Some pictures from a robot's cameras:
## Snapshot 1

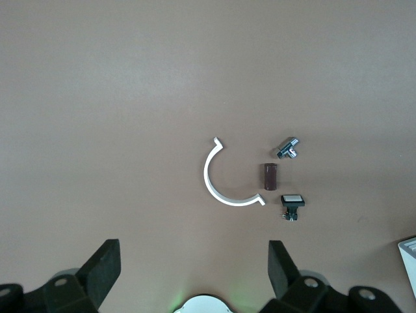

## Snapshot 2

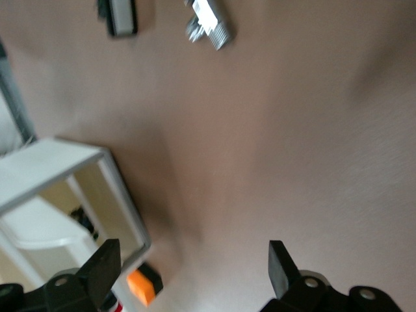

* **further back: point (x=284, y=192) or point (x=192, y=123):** point (x=192, y=123)
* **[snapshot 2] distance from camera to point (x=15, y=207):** 16.0 inches
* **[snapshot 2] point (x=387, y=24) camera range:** 6.3 inches
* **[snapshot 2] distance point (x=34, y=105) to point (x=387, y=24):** 32.4 inches
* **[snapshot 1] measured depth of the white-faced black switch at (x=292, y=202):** 23.4 inches
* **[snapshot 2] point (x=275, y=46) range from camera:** 8.3 inches
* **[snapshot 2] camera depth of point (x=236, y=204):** 13.6 inches
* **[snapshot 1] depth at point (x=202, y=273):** 27.2 inches
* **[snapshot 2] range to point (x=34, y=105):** 27.8 inches
